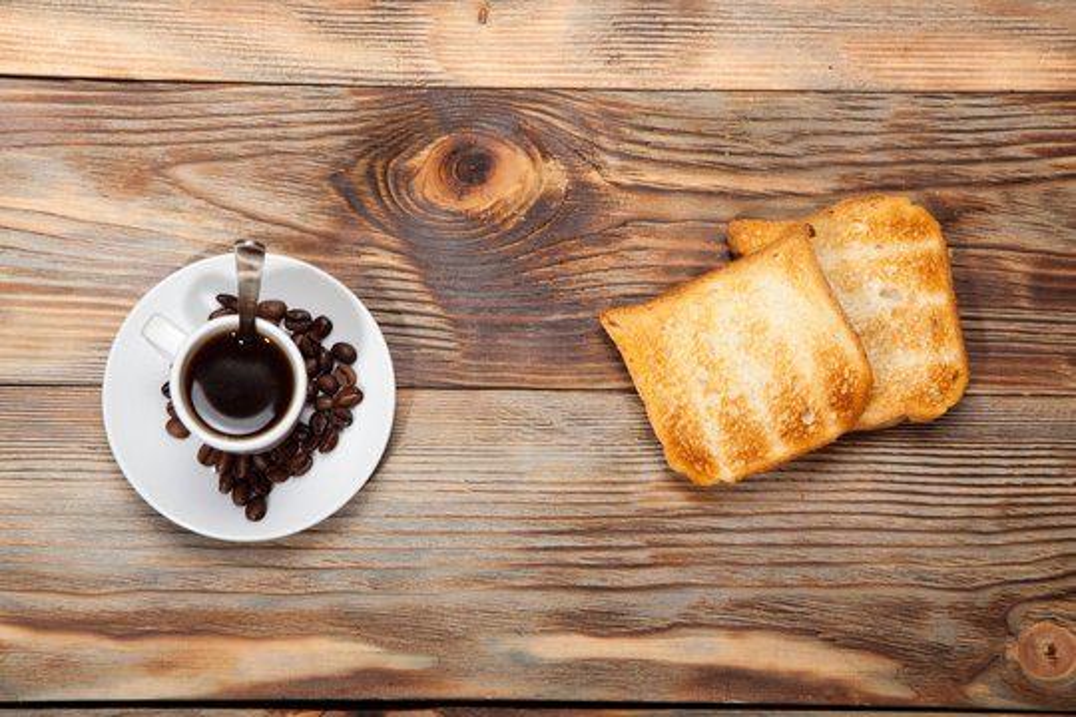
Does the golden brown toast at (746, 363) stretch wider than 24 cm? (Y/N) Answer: N
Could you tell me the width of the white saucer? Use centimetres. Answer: 13.9 cm
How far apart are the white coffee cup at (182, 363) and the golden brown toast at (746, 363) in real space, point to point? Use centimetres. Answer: 27.2 cm
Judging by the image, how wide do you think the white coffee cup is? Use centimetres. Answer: 6.2 cm
